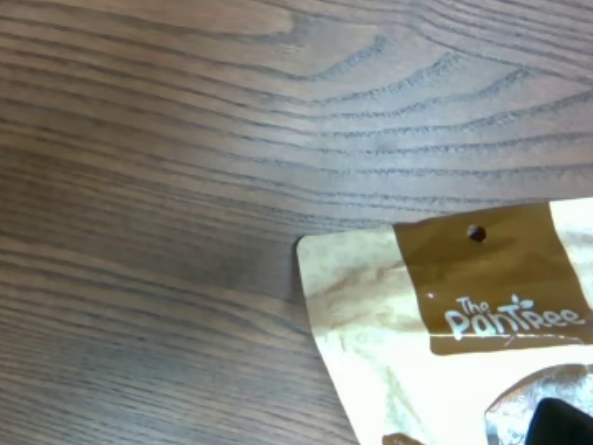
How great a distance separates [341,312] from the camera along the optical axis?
23.4 cm

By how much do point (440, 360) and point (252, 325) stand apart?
0.267 ft

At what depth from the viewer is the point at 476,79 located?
24.3 centimetres

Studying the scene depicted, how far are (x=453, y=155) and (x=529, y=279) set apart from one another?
0.198 ft

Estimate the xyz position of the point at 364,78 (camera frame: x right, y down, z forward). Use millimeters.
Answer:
(28, -61, 236)

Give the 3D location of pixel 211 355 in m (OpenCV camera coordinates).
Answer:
(-0.040, 0.062, 0.246)

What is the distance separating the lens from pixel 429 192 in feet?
0.811

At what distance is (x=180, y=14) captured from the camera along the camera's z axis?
0.731ft

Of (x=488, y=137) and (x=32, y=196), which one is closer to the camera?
(x=32, y=196)

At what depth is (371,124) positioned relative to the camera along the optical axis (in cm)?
24.0

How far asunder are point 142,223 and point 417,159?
0.124 meters

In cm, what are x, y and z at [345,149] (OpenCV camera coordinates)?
(2.0, -3.2, 24.0)

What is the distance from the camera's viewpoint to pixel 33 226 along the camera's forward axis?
0.746 ft

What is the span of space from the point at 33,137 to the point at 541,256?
0.737 ft

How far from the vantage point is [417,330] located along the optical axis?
21.7cm

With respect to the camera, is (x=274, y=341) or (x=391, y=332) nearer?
(x=391, y=332)

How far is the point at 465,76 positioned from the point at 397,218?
0.066 meters

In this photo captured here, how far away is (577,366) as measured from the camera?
0.751 ft

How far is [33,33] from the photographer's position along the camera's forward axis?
21.6 cm

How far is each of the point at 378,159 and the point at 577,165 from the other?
0.087m

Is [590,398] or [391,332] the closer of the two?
[391,332]
